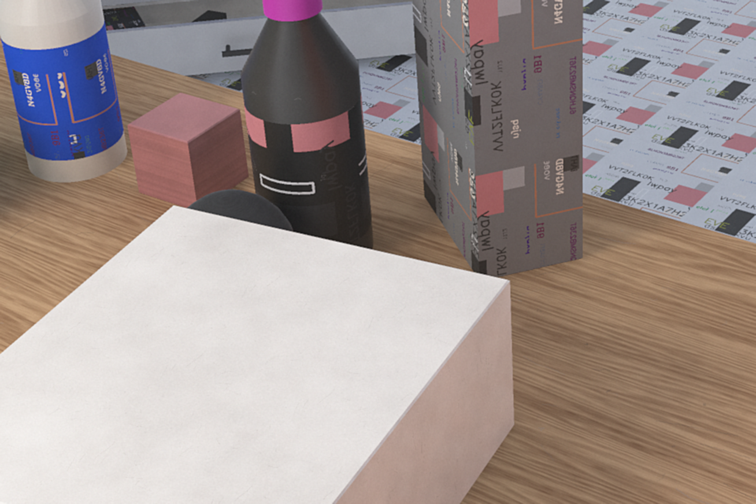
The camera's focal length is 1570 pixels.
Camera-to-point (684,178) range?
2.385 meters.
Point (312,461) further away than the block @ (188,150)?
No.
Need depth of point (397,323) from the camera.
0.659 meters.
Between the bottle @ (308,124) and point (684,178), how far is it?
1.669 meters.
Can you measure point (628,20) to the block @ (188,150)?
2.107 meters.
